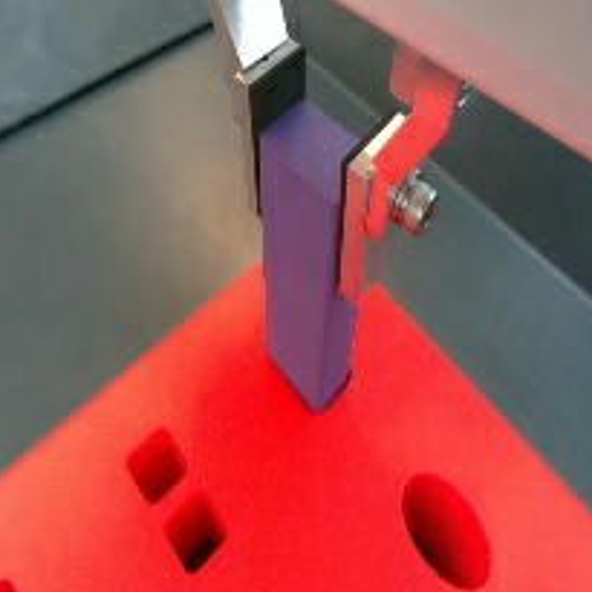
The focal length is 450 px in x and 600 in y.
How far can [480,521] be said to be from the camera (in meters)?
0.17

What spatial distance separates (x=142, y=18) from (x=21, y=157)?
0.13 meters

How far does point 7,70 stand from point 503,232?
35.9 centimetres

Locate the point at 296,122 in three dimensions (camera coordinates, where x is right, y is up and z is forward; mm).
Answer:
(0, 39, 136)

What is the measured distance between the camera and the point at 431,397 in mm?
194

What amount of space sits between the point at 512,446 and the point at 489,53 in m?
0.15

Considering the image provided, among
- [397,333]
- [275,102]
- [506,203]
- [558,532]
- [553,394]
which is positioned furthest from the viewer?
[506,203]

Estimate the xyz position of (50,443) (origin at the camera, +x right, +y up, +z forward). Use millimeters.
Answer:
(-95, -43, 170)

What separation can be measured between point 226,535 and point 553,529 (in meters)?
0.12

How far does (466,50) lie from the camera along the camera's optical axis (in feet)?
0.24

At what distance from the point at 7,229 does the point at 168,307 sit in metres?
0.11

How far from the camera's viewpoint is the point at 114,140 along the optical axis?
1.066ft

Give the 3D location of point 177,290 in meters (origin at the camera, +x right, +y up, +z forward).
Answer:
(-0.071, 0.002, 0.269)

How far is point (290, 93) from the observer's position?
5.35 inches

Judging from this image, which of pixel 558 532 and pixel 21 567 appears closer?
pixel 21 567

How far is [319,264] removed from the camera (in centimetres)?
14.1

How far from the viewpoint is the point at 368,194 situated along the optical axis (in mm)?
116

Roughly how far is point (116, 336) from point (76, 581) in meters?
0.12

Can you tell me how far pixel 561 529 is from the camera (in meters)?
0.17

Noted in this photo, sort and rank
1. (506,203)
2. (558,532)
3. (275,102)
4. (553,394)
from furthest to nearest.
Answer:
(506,203) > (553,394) > (558,532) > (275,102)

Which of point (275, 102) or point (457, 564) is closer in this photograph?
point (275, 102)

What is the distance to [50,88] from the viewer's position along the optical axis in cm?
33.2
